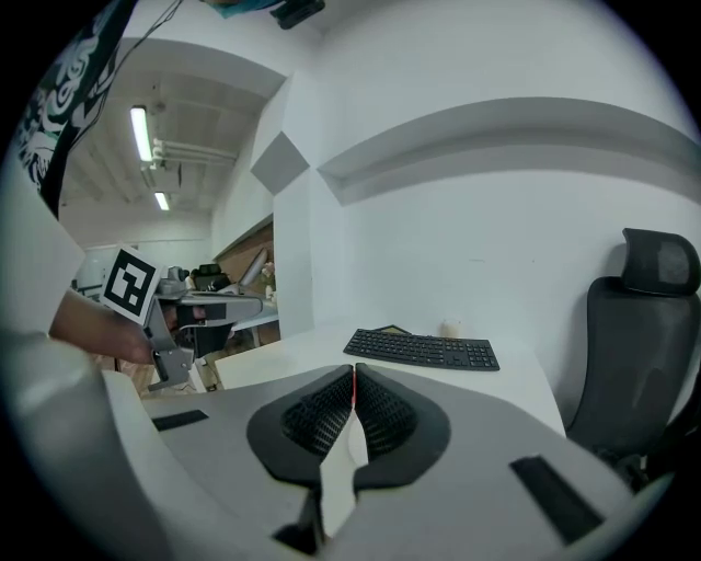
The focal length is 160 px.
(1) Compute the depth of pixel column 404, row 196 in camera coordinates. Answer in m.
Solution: Depth: 0.608 m.
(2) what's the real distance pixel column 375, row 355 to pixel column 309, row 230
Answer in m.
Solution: Straight line: 0.570 m.
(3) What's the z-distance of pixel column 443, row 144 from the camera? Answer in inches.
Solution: That's 18.5 in.
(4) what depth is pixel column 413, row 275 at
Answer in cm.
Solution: It's roughly 62.6 cm from the lens.
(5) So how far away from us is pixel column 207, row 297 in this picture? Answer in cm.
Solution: I'd estimate 16.4 cm.
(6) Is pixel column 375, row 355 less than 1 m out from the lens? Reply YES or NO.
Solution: YES
